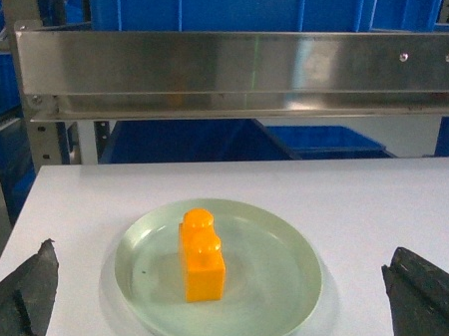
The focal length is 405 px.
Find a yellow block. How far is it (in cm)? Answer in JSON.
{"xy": [201, 256], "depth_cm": 31.9}
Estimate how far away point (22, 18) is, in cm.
53.5
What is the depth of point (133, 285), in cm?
35.1
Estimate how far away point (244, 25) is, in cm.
44.5
